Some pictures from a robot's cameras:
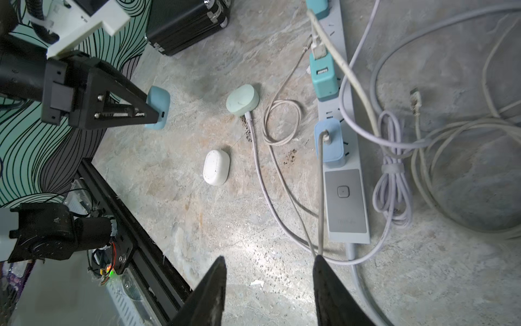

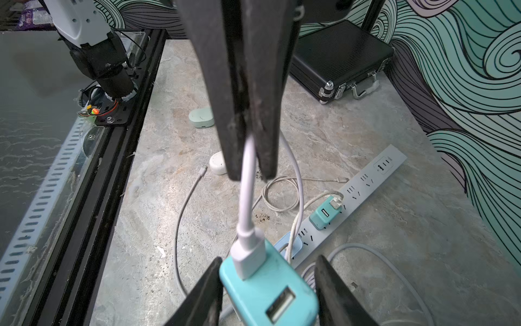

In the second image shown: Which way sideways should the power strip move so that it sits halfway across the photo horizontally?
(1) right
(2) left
(2)
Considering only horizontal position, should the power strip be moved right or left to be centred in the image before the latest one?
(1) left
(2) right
(1)
